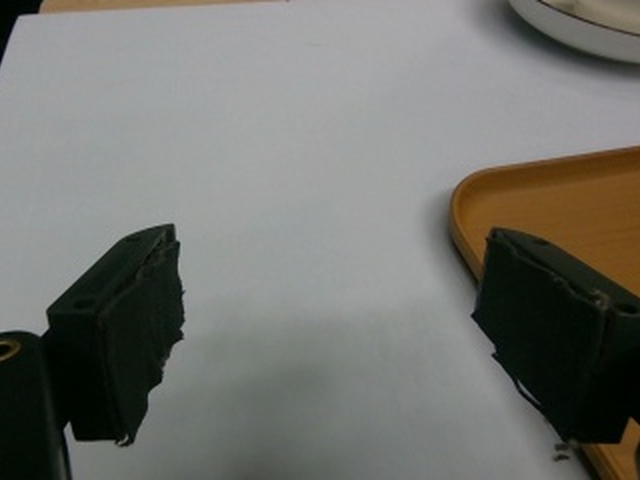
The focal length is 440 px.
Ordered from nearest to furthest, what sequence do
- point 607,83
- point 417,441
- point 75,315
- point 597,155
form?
1. point 75,315
2. point 417,441
3. point 597,155
4. point 607,83

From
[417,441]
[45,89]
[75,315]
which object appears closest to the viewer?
[75,315]

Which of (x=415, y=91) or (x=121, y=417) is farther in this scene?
(x=415, y=91)

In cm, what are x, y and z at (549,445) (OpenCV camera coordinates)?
(7.3, 6.6, 14.4)

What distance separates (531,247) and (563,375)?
0.025 meters

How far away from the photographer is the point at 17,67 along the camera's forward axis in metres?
0.262

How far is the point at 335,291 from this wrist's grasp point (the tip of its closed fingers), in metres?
0.062

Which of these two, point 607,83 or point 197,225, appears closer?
point 197,225

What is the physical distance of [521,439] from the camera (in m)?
0.144

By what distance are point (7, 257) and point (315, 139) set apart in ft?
0.513

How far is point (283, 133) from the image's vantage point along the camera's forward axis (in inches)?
9.39

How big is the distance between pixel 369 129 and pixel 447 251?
90 mm

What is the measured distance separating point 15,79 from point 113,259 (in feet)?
0.826

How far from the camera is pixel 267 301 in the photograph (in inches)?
6.67

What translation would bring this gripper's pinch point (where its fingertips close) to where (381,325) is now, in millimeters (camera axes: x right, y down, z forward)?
(21, 25, 53)

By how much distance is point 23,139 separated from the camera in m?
0.219

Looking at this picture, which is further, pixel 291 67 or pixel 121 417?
pixel 291 67

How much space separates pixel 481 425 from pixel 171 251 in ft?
0.385

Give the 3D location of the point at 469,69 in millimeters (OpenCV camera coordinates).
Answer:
(100, -115, 300)

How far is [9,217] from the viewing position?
0.185 metres

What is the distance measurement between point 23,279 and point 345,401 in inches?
5.30

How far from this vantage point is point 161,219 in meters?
0.192

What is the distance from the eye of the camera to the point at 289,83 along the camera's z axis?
27.1 centimetres

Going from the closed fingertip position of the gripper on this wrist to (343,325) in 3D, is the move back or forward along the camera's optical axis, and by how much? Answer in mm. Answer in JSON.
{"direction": "forward", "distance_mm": 52}

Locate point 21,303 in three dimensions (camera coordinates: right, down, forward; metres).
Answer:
(-0.115, 0.024, 0.159)

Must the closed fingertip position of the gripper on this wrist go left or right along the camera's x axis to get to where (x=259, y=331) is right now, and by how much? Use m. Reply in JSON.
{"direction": "left", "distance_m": 0.025}

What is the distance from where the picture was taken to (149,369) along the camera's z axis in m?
0.077
